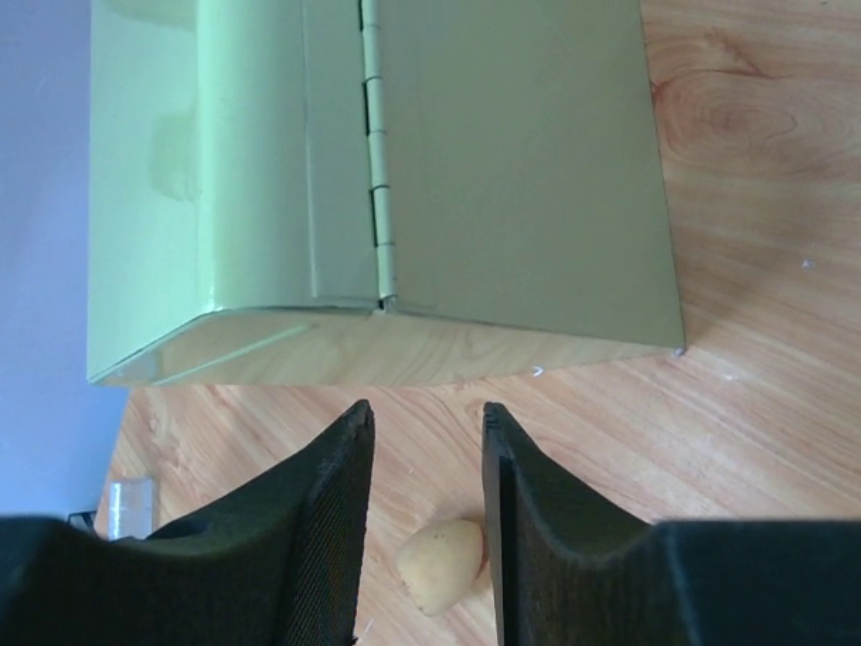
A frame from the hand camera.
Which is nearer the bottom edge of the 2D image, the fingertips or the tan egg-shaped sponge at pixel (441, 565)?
The tan egg-shaped sponge at pixel (441, 565)
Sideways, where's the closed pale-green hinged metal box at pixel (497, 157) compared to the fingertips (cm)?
1.7 cm right
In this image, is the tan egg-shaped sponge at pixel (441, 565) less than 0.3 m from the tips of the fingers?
Yes
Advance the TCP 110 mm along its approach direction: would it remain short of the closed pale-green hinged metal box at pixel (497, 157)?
No
